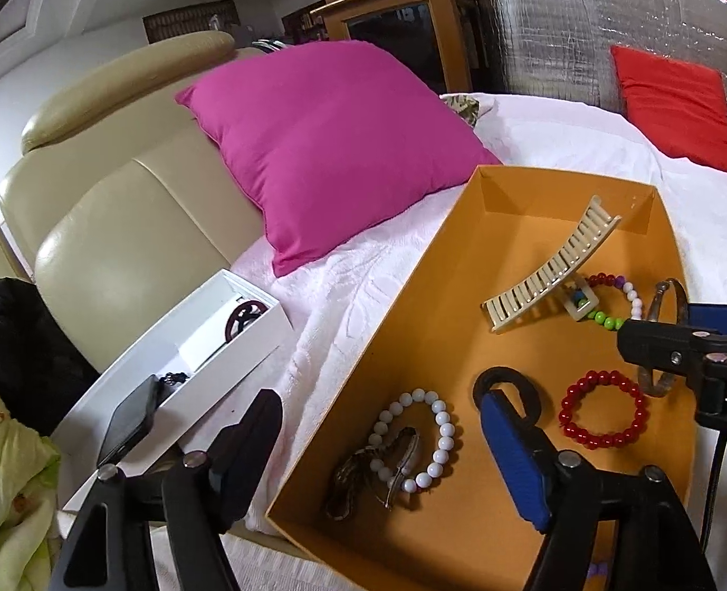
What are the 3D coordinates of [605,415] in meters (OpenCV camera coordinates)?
(0.155, 0.076, 0.154)

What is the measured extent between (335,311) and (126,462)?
24.4cm

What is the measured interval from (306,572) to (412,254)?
1.043 feet

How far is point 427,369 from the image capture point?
0.23m

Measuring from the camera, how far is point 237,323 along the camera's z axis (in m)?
0.32

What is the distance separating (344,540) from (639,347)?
7.57 inches

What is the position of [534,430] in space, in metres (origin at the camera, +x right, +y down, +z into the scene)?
(0.051, 0.040, 0.081)

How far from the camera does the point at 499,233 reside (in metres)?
0.31

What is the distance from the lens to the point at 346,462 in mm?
180

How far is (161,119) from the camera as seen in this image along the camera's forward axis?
0.42m

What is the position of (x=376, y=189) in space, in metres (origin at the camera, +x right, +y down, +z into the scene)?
(0.015, -0.128, 0.375)

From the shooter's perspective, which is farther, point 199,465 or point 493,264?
point 493,264

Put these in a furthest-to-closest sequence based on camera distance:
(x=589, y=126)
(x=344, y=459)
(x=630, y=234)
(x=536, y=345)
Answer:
(x=589, y=126)
(x=630, y=234)
(x=536, y=345)
(x=344, y=459)

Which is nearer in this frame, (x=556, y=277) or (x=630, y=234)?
(x=556, y=277)

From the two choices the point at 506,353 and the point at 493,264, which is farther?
the point at 493,264

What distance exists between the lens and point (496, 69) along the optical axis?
79.9 cm

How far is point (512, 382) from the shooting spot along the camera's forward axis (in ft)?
0.62

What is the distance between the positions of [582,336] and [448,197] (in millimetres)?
279

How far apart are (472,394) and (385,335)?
69 millimetres

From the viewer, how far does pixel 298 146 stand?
339 millimetres

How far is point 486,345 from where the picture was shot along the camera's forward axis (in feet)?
0.74

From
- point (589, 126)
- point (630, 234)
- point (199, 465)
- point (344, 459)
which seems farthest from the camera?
point (589, 126)

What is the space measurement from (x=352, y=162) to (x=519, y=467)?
352 millimetres
